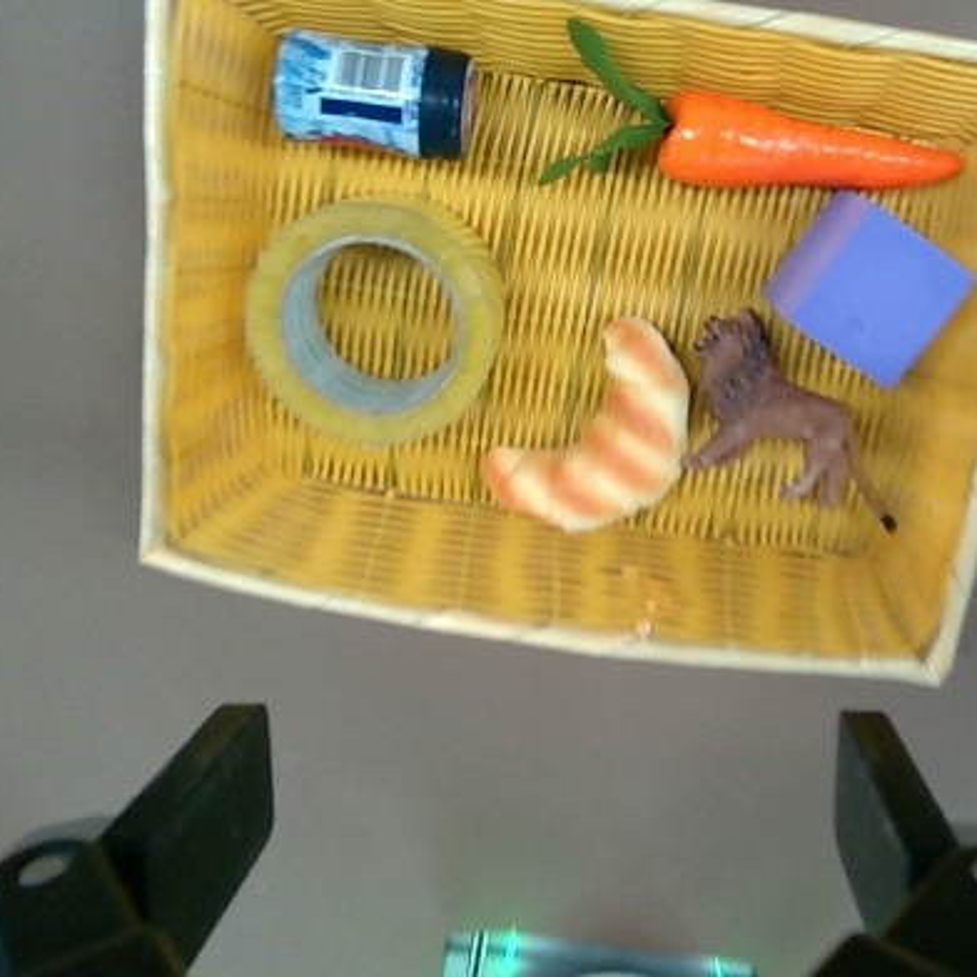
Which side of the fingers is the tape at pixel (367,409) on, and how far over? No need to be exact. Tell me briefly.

Close to 4in to the left.

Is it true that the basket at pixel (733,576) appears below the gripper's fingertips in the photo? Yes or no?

No.

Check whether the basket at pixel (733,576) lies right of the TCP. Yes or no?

yes

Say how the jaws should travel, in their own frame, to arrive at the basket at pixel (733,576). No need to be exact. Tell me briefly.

It's 3in to the right, 3in down and 13in forward.

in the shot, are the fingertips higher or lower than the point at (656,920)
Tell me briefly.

In the shot, the fingertips appear higher than the point at (656,920).

